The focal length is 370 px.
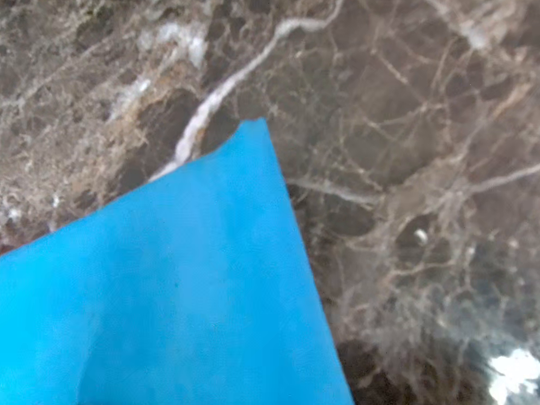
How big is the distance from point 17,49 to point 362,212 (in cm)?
14.0

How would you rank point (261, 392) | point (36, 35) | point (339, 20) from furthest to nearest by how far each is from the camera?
point (36, 35) > point (339, 20) > point (261, 392)

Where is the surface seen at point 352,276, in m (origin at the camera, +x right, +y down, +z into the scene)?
(0.023, 0.020, 0.105)

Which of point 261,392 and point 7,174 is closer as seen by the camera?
point 261,392

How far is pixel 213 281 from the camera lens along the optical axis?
9.8 cm

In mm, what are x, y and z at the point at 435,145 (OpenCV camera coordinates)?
(44, -14, 105)

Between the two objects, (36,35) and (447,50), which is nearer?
(447,50)

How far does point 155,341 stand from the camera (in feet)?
0.32

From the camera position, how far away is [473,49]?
4.14 inches

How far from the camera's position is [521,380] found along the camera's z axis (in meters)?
0.10

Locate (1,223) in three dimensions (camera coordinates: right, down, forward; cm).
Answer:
(-10.3, 0.7, 13.2)

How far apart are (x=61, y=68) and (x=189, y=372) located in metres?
0.11

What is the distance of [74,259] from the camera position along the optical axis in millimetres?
107

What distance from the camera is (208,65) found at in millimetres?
120

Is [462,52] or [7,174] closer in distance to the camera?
[462,52]

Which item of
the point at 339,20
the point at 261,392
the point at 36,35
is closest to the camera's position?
the point at 261,392

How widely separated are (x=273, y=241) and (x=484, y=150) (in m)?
0.06

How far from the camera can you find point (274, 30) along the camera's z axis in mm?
117

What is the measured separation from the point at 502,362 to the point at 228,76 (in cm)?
10.7

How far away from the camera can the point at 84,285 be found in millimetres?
105

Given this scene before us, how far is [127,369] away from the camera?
0.10m

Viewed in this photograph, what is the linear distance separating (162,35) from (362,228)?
0.09 m

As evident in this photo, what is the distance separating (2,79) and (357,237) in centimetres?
14.3
